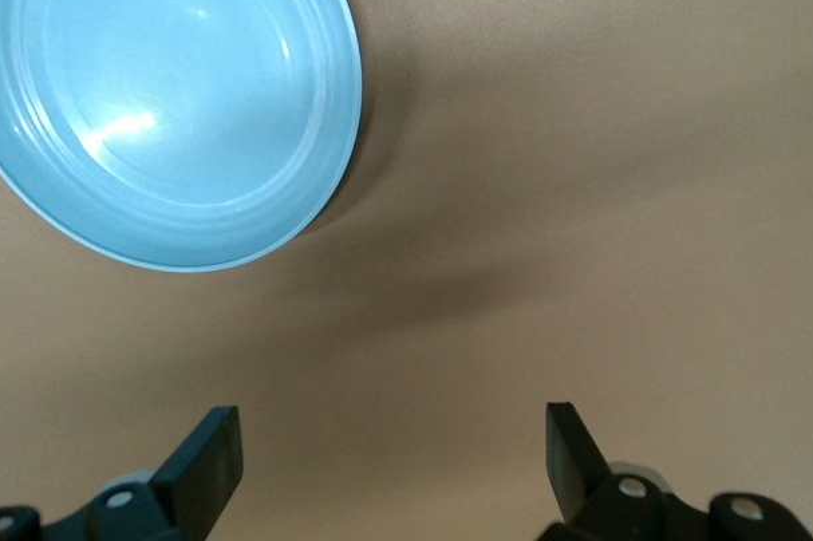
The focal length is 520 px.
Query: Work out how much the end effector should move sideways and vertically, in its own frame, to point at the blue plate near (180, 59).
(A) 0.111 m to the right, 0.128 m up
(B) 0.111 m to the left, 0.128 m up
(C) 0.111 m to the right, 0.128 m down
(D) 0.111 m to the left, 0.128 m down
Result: B
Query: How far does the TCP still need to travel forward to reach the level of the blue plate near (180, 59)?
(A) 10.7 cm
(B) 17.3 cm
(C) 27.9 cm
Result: A
